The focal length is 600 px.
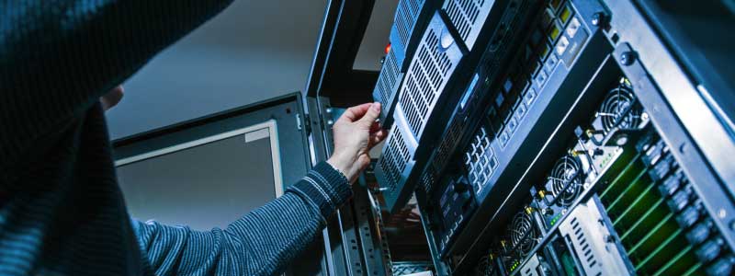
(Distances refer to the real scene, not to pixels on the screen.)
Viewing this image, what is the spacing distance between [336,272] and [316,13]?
189 cm

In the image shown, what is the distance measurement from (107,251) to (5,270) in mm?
110

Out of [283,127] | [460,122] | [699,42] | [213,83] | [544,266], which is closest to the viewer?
[699,42]

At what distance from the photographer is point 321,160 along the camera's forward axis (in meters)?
1.48

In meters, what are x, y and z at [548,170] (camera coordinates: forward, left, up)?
(0.96, -0.29, -0.05)

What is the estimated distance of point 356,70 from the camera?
1.66 metres

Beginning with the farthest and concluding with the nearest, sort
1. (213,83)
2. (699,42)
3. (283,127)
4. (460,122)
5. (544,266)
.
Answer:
1. (213,83)
2. (283,127)
3. (460,122)
4. (544,266)
5. (699,42)

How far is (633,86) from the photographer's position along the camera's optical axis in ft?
2.30

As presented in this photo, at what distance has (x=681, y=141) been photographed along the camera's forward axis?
2.08 feet

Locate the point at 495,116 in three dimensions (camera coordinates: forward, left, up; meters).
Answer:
(1.04, -0.22, 0.04)

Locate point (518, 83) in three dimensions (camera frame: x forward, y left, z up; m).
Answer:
(0.96, -0.24, 0.09)

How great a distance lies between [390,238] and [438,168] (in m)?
0.78

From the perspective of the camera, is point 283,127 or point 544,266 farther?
point 283,127

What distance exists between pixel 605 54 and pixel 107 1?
23.0 inches

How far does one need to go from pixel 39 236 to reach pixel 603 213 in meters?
0.66

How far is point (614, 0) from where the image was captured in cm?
72

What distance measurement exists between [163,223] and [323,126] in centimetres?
51

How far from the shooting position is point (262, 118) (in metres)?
1.60

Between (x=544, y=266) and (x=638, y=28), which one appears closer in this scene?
(x=638, y=28)

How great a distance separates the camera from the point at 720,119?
1.92 ft

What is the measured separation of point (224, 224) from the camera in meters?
1.55

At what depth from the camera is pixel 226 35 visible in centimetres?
299

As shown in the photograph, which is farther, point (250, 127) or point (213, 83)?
point (213, 83)
